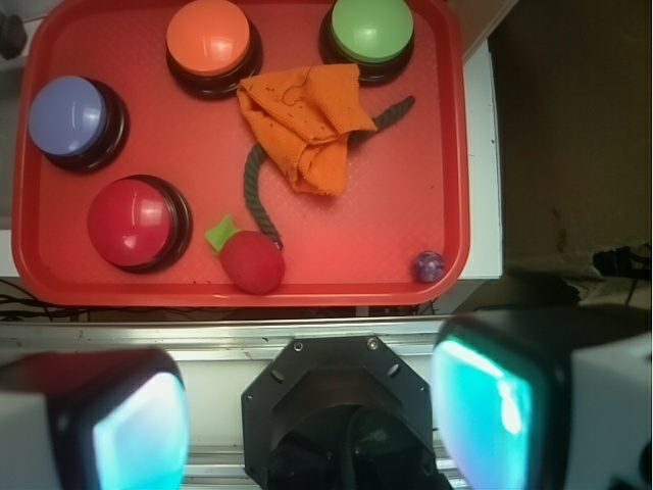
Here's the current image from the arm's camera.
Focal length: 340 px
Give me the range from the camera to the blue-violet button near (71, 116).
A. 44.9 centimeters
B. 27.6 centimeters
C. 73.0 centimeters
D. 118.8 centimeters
B.
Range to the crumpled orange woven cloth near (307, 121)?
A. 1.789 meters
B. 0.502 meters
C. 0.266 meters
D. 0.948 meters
C.
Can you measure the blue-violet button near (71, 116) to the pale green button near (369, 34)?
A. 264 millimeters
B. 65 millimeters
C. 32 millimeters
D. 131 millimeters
A.
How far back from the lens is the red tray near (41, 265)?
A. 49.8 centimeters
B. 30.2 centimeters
B.
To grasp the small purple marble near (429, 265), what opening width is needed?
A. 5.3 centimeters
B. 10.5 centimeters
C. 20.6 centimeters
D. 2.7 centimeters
D.
